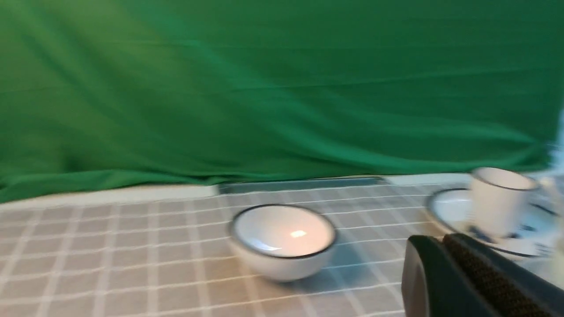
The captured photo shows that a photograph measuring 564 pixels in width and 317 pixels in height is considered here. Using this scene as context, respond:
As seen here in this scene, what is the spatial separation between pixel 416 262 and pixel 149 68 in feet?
1.808

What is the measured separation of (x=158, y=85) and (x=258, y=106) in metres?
0.154

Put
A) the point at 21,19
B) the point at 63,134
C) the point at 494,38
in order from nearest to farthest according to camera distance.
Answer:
the point at 21,19 < the point at 63,134 < the point at 494,38

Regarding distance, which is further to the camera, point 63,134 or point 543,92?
point 543,92

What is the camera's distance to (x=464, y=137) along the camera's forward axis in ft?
2.471

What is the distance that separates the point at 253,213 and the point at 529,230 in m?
0.388

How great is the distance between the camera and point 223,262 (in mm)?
446

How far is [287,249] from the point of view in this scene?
444 mm

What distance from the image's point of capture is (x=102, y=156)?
600 millimetres

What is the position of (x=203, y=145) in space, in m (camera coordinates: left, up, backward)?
(0.127, 0.028, -0.631)

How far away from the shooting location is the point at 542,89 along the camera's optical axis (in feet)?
2.539

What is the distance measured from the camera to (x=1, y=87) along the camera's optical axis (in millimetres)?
549

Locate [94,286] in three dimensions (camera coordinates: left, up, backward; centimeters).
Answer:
(18.7, -12.2, -39.4)

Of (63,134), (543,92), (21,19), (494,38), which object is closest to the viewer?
(21,19)

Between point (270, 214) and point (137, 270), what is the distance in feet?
0.508

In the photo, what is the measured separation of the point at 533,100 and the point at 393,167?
317mm

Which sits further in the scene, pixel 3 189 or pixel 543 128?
pixel 543 128

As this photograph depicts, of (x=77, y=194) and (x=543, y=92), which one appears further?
(x=543, y=92)

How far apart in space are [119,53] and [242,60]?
6.88 inches

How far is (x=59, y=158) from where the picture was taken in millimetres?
588

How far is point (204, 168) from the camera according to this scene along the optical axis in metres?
0.642

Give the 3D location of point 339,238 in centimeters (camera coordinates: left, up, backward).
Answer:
(-7.2, -9.6, -50.8)

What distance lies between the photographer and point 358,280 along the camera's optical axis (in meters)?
0.431
